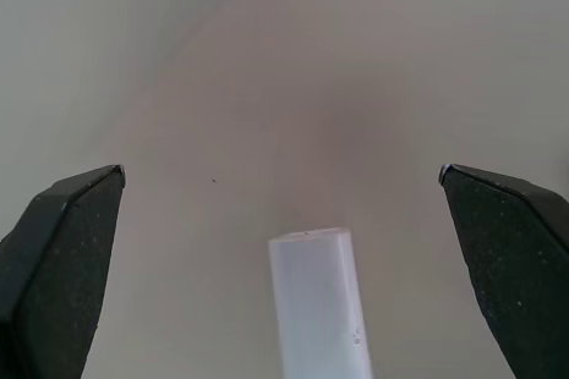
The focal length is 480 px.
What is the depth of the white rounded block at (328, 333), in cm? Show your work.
Actual size ≈ 2.2 cm
Opposite edges: (279, 340), (364, 329)
Size in pixels = √((364 − 279)² + (340 − 329)²) = 86 px
Depth = focal length × actual size ÷ size in pixels = 480 × 2.2 ÷ 86 = 12.3 cm
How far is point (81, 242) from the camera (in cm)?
7.6
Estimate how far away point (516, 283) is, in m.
0.076
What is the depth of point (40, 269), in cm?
6.2
